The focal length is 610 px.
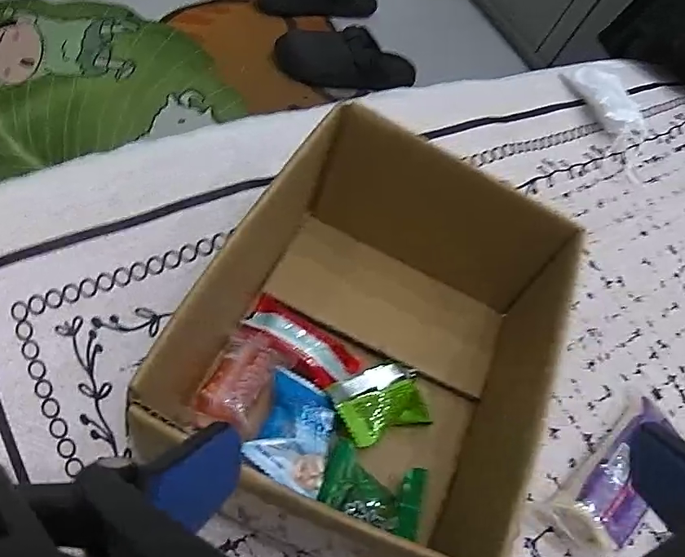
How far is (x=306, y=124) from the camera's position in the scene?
1.350 feet

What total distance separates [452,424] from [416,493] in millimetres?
62

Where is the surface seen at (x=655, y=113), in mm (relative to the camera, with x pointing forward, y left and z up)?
(552, -318, 174)

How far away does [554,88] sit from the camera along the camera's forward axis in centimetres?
52.0

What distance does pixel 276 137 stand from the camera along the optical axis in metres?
0.40

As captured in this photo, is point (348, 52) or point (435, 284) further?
point (348, 52)

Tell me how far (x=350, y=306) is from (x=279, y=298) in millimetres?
41

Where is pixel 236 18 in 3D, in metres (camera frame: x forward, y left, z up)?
(1.119, 0.224, 0.511)

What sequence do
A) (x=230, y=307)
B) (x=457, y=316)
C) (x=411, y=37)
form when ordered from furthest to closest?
1. (x=411, y=37)
2. (x=457, y=316)
3. (x=230, y=307)

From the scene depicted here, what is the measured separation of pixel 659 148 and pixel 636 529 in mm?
377

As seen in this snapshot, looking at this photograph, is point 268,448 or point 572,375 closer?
point 268,448

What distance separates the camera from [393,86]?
111.9 cm

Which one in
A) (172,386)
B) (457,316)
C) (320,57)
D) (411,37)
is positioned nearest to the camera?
(172,386)

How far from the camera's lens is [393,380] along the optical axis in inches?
11.94

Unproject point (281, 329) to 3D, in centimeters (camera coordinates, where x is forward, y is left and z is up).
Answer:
(31.8, 3.2, -2.6)

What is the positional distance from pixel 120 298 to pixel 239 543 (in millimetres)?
142

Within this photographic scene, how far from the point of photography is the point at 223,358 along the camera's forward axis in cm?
29.0

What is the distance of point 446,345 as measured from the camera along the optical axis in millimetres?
348

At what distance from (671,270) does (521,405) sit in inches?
10.37

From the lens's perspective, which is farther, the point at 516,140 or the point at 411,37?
the point at 411,37

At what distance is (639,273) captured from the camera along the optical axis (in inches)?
16.90

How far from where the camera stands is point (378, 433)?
0.960 ft

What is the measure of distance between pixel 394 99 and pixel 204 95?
2.084ft
